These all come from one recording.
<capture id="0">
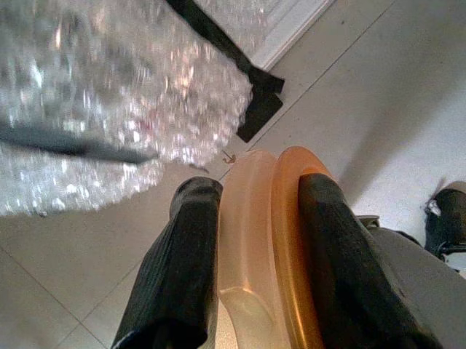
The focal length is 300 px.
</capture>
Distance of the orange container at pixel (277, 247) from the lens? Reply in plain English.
Somewhere near 73mm.
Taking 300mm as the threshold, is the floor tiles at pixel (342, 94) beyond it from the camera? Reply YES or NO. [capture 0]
YES.
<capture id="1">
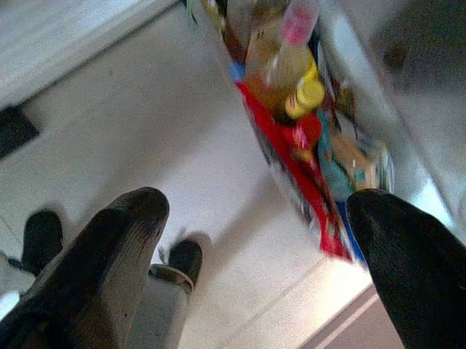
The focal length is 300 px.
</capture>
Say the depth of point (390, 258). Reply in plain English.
I'd say 77mm.
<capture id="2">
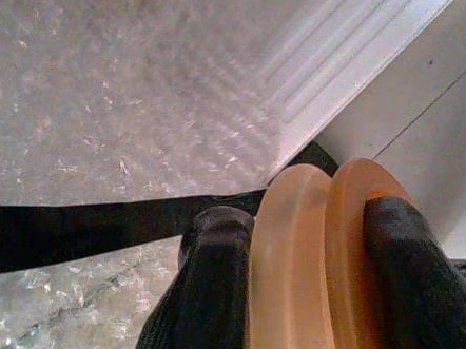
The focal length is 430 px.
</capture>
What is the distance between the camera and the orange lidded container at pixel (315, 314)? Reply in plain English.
Its depth is about 74mm.
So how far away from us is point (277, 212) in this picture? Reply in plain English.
Approximately 96mm.
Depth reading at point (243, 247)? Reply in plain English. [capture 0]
Looks like 74mm.
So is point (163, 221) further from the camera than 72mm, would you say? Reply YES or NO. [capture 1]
YES.
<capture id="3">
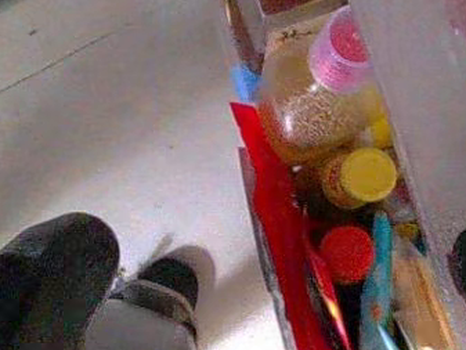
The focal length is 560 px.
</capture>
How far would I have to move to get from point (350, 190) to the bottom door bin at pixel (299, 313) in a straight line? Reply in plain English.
Straight line: 84mm.
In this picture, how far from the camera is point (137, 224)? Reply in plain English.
620mm or so.
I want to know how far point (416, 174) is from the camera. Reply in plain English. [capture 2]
The depth is 589mm.
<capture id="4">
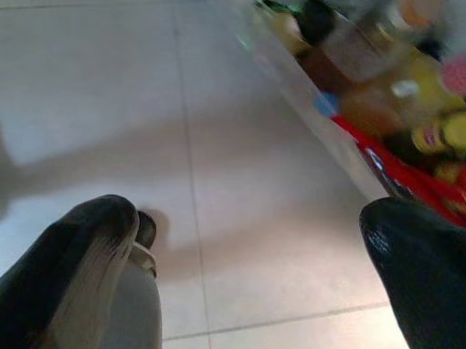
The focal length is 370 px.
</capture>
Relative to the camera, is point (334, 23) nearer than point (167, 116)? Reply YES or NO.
YES.
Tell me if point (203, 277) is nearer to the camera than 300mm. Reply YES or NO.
NO.
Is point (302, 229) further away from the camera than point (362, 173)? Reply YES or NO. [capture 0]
NO.
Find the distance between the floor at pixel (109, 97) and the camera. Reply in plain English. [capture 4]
Its depth is about 601mm.
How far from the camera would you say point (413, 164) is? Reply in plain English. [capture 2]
Roughly 590mm.
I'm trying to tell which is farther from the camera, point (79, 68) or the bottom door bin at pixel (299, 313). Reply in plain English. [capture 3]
My answer is point (79, 68).
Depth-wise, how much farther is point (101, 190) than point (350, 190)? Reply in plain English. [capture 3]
Just about 275mm.
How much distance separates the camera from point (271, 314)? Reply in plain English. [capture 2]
That's 77mm.
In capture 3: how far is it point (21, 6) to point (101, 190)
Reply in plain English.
Around 211mm.
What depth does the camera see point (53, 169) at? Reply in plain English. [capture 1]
Somewhere near 600mm.
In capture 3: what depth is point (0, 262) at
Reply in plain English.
It's roughly 76mm from the lens.
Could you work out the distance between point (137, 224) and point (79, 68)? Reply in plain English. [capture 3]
181mm or so.
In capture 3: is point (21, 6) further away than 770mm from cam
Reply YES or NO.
NO.
